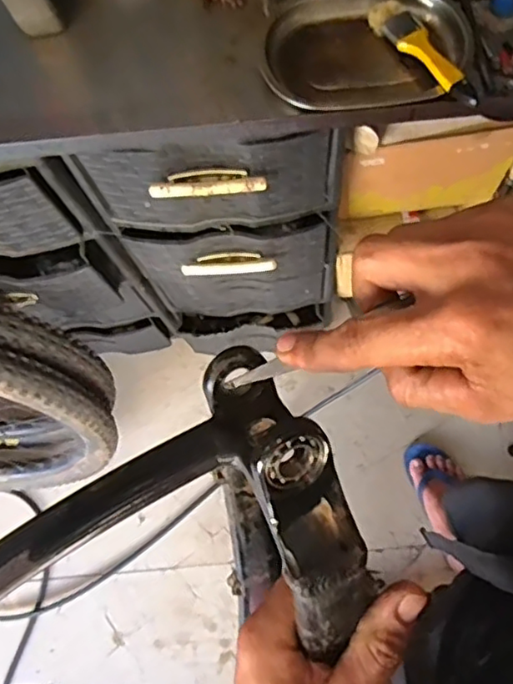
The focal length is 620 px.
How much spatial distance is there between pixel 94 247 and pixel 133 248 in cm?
5.8

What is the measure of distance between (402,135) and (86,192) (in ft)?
1.35

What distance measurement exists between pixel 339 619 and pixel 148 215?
664mm

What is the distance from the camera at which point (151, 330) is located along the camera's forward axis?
4.439 ft

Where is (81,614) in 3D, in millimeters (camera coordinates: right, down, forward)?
(-353, 550, 1337)

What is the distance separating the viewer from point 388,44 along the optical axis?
0.65 metres

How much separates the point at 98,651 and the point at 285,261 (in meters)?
0.91

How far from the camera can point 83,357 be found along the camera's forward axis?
1.05 meters

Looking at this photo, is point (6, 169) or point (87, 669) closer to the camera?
point (6, 169)

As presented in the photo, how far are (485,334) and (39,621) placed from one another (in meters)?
1.35

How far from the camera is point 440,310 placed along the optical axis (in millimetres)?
230

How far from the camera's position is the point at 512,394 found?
23.9cm

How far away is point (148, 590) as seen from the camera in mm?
1346

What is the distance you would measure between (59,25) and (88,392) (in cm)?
57.2

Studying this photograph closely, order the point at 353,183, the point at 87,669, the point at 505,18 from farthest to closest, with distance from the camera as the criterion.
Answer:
the point at 87,669 → the point at 353,183 → the point at 505,18

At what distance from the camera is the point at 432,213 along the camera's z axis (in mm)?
1042

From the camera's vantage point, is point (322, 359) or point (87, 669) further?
point (87, 669)

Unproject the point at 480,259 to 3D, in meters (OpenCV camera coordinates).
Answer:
(0.086, -0.032, 0.230)

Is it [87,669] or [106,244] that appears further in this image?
[87,669]

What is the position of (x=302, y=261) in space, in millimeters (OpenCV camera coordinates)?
(75, -130, 967)

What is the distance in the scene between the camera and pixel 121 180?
30.26 inches

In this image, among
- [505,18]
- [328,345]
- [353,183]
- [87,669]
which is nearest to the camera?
[328,345]

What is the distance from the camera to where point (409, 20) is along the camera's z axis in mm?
638
